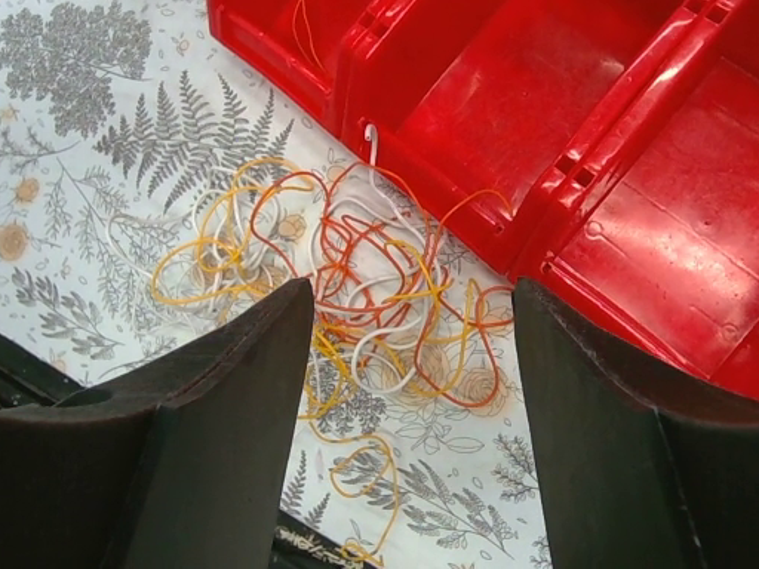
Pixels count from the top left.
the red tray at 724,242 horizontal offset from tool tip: Right 16.0 cm.
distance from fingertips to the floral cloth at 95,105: 37.5 cm.
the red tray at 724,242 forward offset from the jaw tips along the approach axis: 10.3 cm.
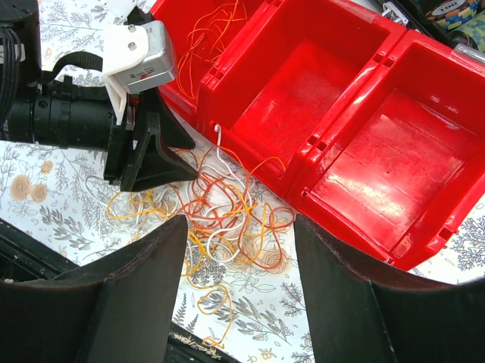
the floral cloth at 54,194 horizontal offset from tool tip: Left 27.0 cm.
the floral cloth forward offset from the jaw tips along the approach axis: 18.0 cm.
